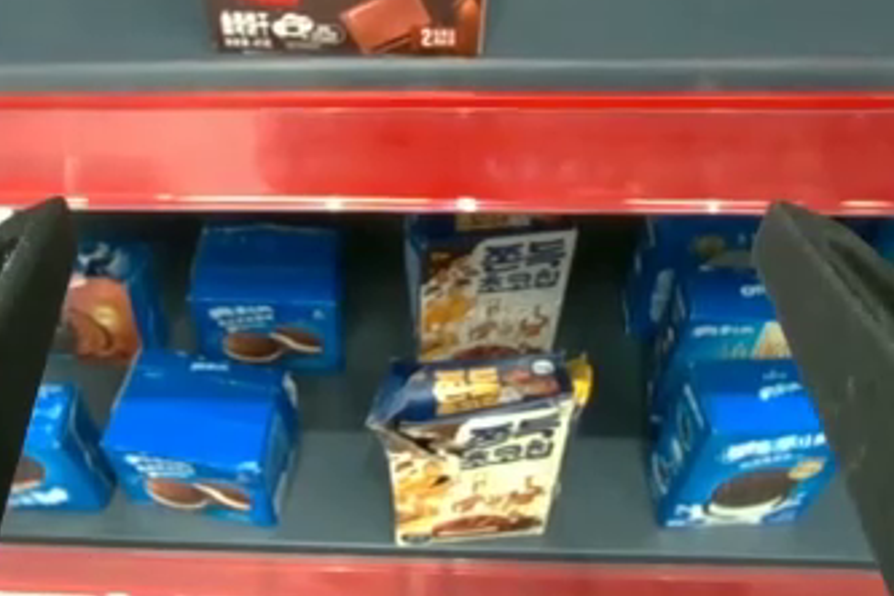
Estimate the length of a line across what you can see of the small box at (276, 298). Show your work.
Actual span ~ 10.1 cm
Edges: (191, 298), (339, 298)
Span in the image = 339 - 191 = 148 px
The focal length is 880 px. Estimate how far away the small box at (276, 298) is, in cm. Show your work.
Depth = focal length * actual span / span in the image = 880 * 10.1 / 148 = 60.1 cm
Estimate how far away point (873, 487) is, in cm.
10.0
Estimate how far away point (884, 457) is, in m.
0.097
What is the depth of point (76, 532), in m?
0.572
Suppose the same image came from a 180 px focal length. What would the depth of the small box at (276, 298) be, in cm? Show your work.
Depth = focal length * actual span / span in the image = 180 * 10.1 / 148 = 12.3 cm
